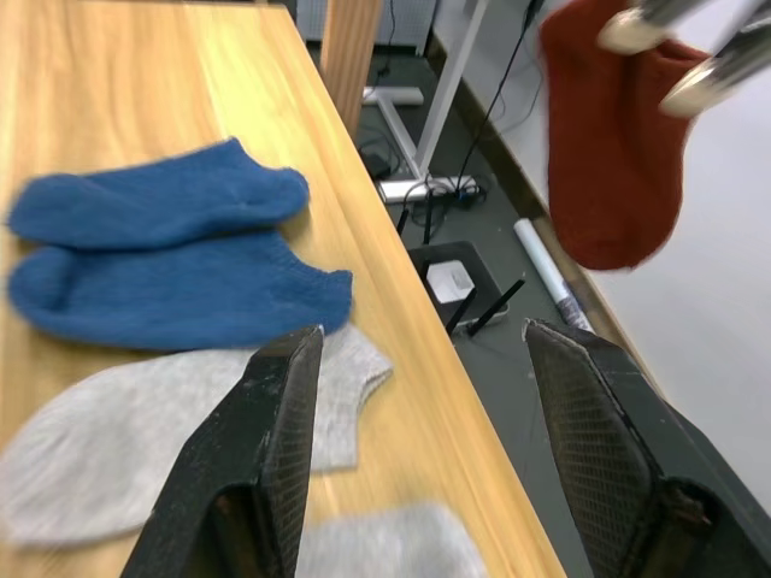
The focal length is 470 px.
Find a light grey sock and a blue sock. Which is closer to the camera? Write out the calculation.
Light grey sock: at (87, 466), depth ≈ 20.9 cm
Blue sock: at (225, 292), depth ≈ 28.4 cm
Comparison: 20.9 < 28.4
Closer: light grey sock
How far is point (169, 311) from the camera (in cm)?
26.6
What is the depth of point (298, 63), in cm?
46.6
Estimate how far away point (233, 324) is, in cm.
26.8
